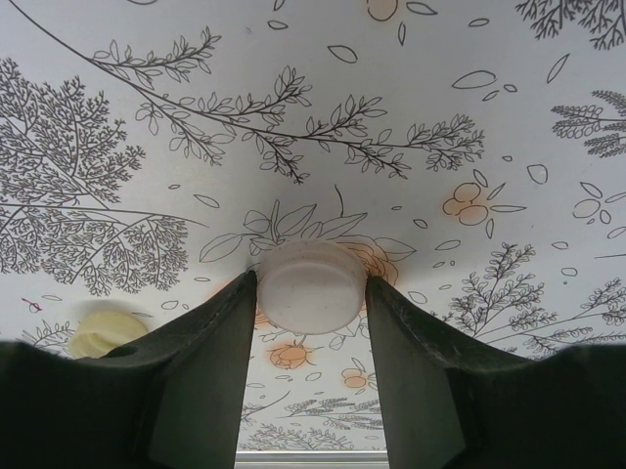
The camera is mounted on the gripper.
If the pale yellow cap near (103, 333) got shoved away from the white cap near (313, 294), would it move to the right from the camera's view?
no

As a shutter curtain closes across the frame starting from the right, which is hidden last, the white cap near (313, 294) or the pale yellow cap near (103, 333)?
the pale yellow cap

